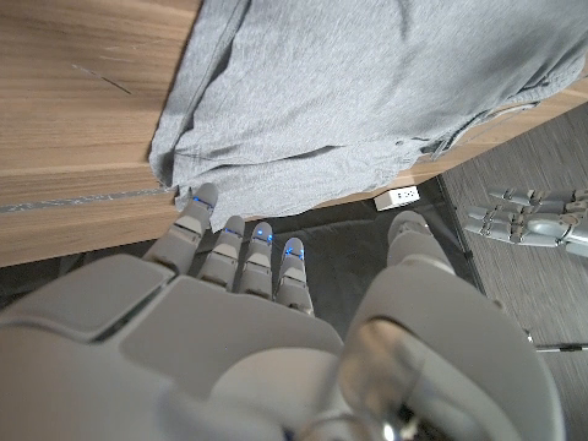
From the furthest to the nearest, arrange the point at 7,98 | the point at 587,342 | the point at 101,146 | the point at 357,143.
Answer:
the point at 587,342, the point at 357,143, the point at 101,146, the point at 7,98

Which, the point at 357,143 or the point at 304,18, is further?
the point at 357,143

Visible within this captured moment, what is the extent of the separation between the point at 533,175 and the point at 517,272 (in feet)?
1.61

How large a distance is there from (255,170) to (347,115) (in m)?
0.13

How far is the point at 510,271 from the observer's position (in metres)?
1.57

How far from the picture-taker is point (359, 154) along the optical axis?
1.492 feet

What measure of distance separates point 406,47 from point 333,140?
14.1 centimetres

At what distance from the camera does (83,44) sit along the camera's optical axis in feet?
0.51

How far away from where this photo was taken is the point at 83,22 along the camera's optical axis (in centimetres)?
14.4

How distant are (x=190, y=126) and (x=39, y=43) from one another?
4.48 inches

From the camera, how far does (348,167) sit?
19.07 inches

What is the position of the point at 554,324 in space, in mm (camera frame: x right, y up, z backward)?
(1361, -504, -1481)

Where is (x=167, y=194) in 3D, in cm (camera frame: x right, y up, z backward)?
(-18.8, 3.6, -39.1)

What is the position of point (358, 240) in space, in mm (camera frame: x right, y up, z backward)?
(198, -59, -854)

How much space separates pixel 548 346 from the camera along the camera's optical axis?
1495mm

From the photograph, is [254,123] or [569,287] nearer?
[254,123]

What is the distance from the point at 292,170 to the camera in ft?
1.33

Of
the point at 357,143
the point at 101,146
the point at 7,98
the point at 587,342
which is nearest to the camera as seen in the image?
the point at 7,98

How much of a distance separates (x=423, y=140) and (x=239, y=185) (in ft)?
1.01

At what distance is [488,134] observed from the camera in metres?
0.64

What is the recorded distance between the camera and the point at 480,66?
0.31 meters

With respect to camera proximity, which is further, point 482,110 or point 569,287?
point 569,287

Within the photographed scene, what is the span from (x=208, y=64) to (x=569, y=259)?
6.407 ft
